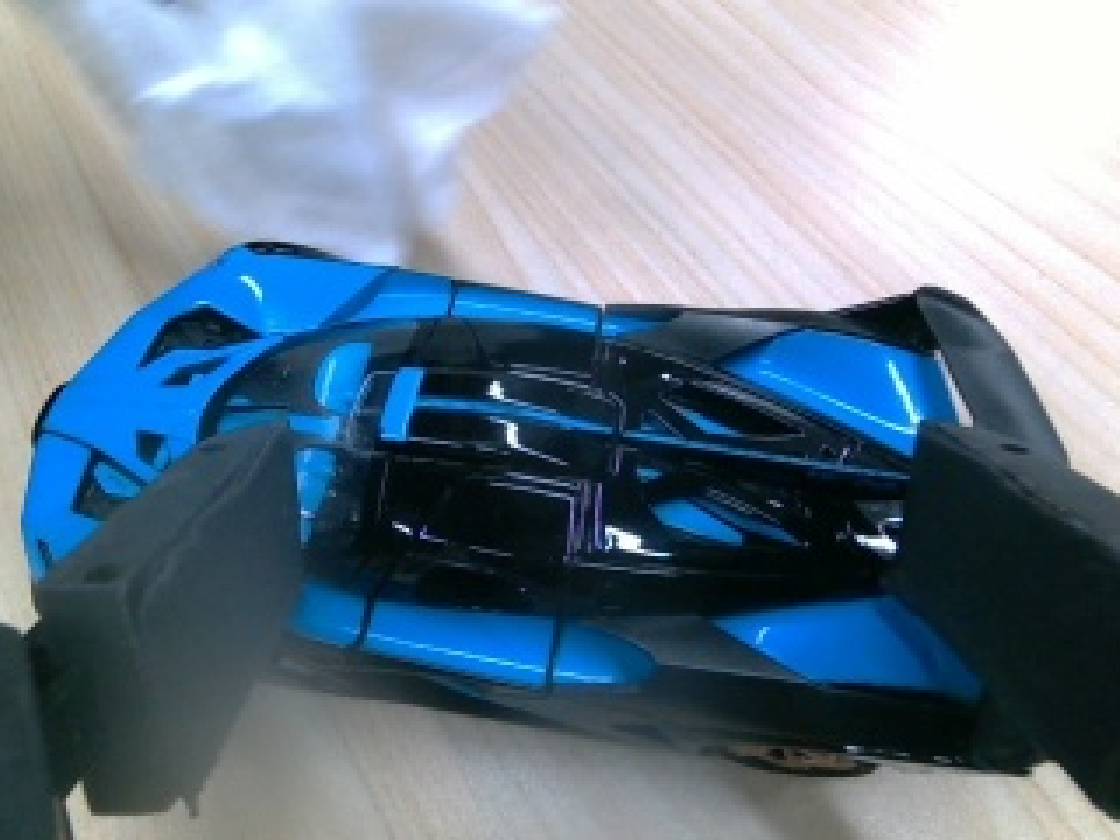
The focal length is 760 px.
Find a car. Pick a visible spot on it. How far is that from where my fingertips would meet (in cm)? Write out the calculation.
Where the fingertips would meet: pixel (591, 463), depth ≈ 11.2 cm
Car: pixel (600, 481), depth ≈ 9.8 cm
Ahead = object depth − fingertip depth = 9.8 − 11.2 = -1.4 cm
Right of the fingertips ≈ 0.0 cm
Down from the fingertips ≈ 0.2 cm
Straight-line distance = √(ahead² + right² + down²) = √((-1.4)² + 0.0² + 0.2²) = 1.4 cm
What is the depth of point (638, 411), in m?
0.103
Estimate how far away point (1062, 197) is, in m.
0.177
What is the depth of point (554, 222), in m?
0.169
